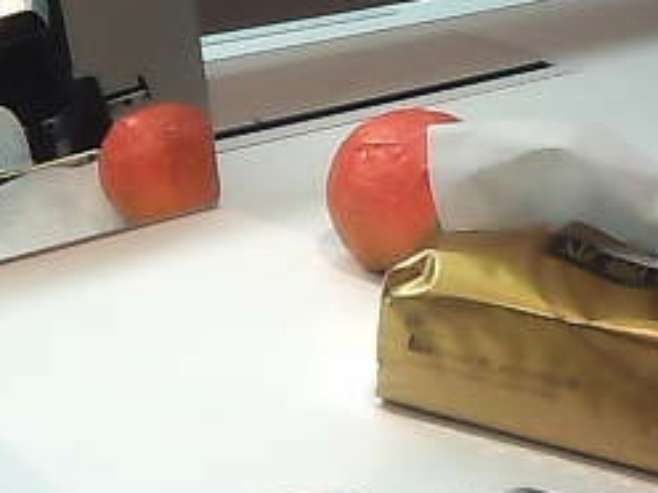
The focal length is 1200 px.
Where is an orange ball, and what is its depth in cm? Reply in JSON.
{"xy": [380, 205], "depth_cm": 51.1}
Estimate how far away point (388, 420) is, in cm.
43.5
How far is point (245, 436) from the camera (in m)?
0.424
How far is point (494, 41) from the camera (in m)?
0.903
